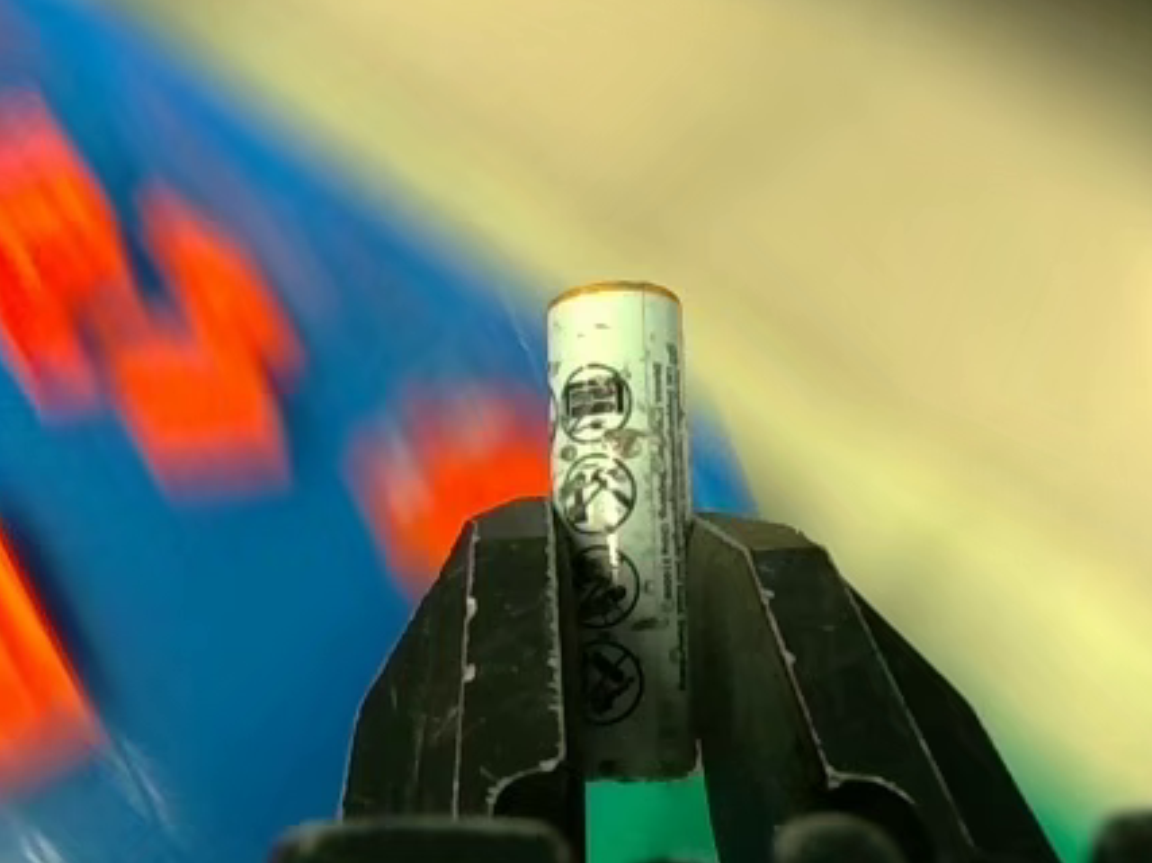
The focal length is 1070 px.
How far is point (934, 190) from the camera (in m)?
0.312
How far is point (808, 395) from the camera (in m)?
0.278
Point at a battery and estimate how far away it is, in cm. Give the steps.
Location: (616, 333)
Edge pixels: (611, 281), (635, 777)
Size in the image = sqrt((635 - 611)^2 + (777 - 281)^2) = 497 px
True size ≈ 5.2 cm
Depth = focal length * true size / size in the image = 1070 * 5.2 / 497 = 11.2 cm
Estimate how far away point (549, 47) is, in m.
0.315
